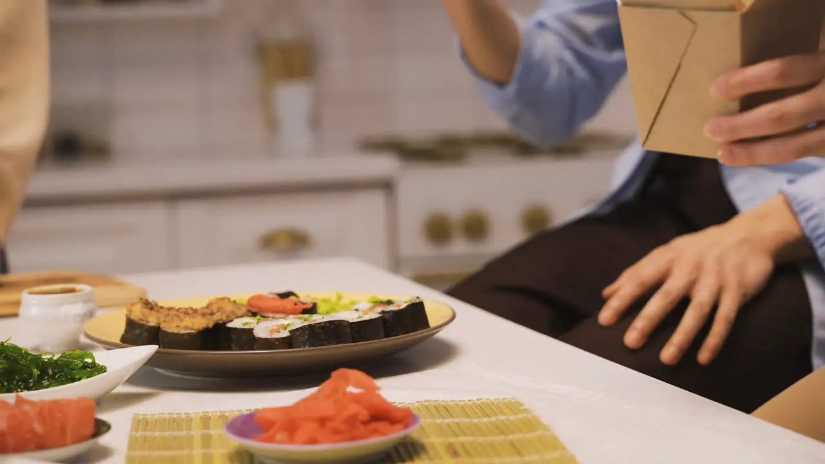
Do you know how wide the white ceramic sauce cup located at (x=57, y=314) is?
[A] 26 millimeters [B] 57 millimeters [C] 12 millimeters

[B]

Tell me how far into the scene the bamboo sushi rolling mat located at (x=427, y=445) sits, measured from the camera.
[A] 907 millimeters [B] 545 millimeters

[A]

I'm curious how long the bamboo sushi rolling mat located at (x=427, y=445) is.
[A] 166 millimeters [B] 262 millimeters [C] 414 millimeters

[B]

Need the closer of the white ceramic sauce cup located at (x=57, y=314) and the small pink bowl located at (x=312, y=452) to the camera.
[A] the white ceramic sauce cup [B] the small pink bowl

[B]

